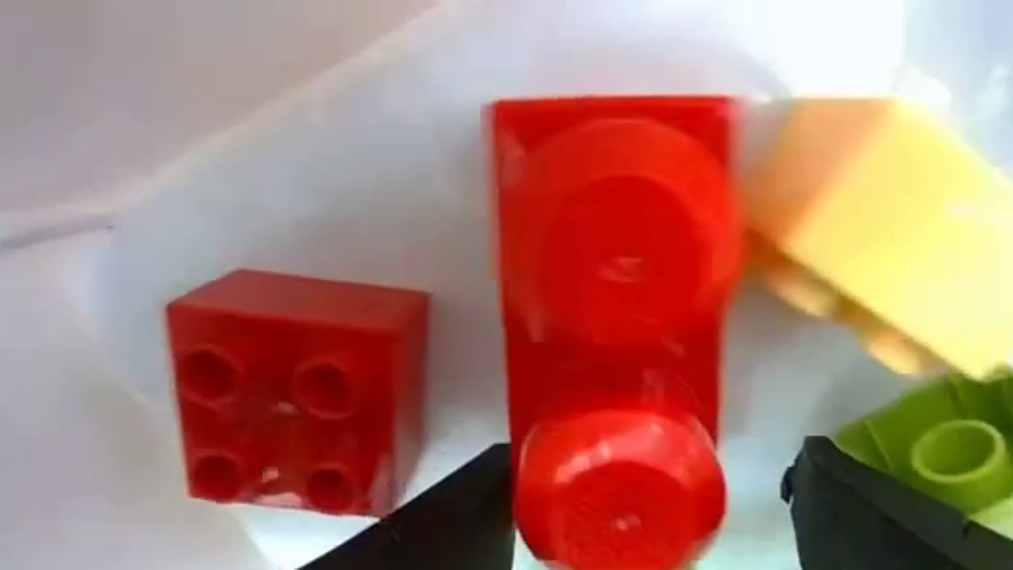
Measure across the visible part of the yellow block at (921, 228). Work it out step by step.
Actual size ~ 2.3 cm
Edge pixels: (856, 328), (973, 151)
Size in pixels = sqrt((973 - 856)**2 + (328 - 151)**2) = 212 px
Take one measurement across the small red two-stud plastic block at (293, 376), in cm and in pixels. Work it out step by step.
Actual size ~ 3.5 cm
Edge pixels: (284, 505), (301, 276)
Size in pixels = sqrt((301 - 284)**2 + (505 - 276)**2) = 230 px
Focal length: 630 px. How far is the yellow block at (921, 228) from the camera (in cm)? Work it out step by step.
Distance = focal length * actual size / size in pixels = 630 * 2.3 / 212 = 6.8 cm
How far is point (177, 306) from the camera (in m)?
0.085
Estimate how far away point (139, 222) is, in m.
0.098
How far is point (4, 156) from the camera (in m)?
0.097
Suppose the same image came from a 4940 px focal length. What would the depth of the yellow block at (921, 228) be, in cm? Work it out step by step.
Distance = focal length * actual size / size in pixels = 4940 * 2.3 / 212 = 53.6 cm
